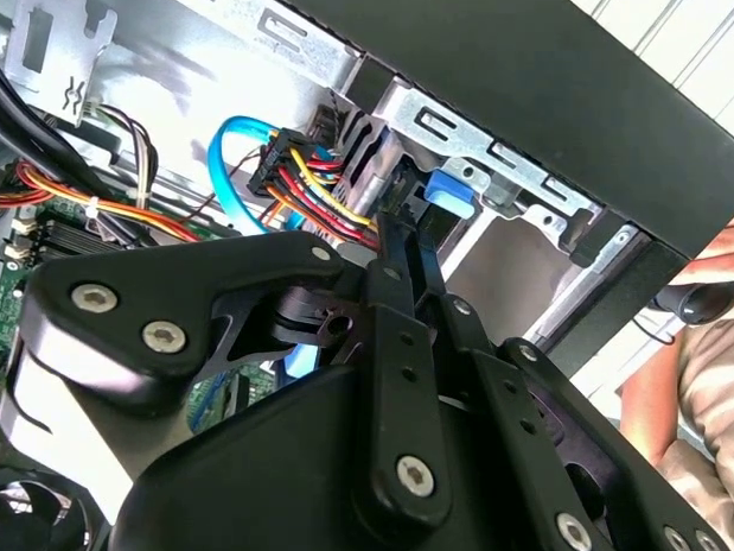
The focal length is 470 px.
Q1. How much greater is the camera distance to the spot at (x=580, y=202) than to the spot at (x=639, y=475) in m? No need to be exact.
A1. That's about 0.06 metres.

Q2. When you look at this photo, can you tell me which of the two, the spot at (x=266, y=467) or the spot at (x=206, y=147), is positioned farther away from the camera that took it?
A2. I'd go with the spot at (x=206, y=147).

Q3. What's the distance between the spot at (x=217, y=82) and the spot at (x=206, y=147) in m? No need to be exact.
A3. The distance is about 0.04 metres.

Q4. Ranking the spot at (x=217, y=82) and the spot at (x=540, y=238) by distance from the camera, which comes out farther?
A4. I'd go with the spot at (x=217, y=82).

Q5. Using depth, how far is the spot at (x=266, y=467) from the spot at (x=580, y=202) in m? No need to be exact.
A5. It's about 0.13 metres.

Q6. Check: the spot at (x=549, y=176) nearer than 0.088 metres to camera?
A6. no

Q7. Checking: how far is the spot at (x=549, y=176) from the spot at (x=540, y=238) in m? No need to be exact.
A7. The distance is about 0.08 metres.

